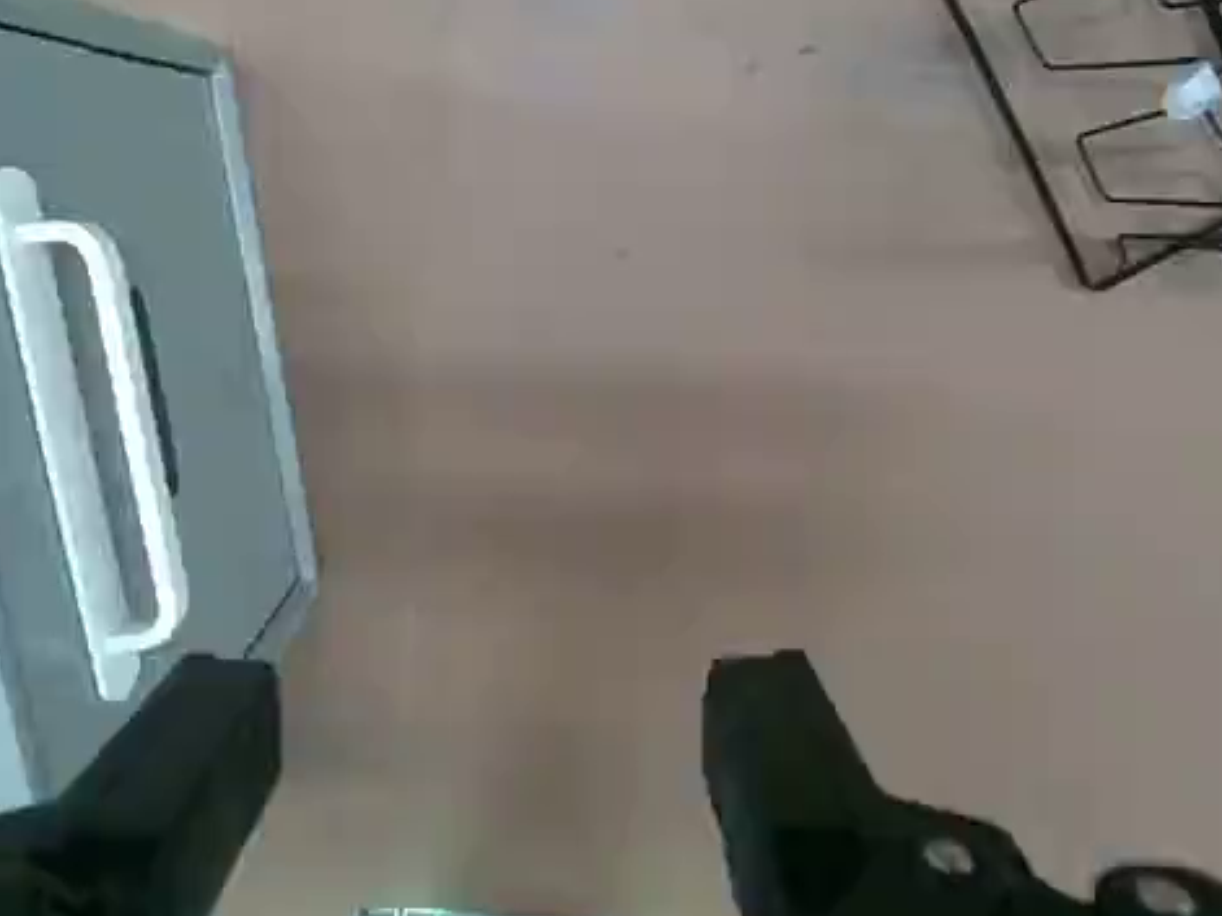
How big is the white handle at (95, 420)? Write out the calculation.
Real span ~ 16.3 cm
Opposite edges: (52, 221), (146, 650)
Span in the image = sqrt((146 - 52)**2 + (650 - 221)**2) = 439 px
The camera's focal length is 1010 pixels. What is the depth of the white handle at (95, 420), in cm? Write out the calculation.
Distance = focal length * real span / span in the image = 1010 * 16.3 / 439 = 37.5 cm
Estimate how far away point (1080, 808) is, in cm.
67.7
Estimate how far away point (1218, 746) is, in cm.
66.6
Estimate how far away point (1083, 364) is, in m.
0.618
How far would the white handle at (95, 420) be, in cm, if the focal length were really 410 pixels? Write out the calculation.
Distance = focal length * real span / span in the image = 410 * 16.3 / 439 = 15.2 cm
